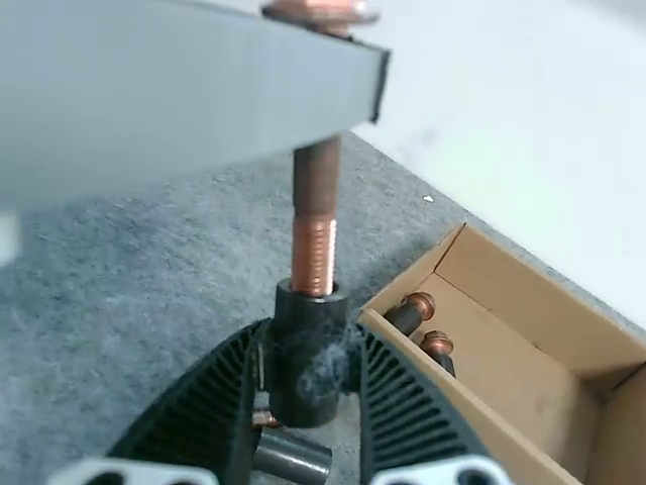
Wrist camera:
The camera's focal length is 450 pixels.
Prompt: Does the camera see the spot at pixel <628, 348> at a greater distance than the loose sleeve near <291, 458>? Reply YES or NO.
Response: YES

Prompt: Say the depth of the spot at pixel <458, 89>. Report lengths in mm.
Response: Close to 445 millimetres.

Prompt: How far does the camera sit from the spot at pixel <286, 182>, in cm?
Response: Looks like 39.3 centimetres.

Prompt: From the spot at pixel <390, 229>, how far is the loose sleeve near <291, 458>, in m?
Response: That's roughly 0.234 metres.

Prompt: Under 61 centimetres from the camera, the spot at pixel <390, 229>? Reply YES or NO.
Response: YES

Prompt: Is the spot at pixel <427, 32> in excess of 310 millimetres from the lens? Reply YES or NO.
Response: YES

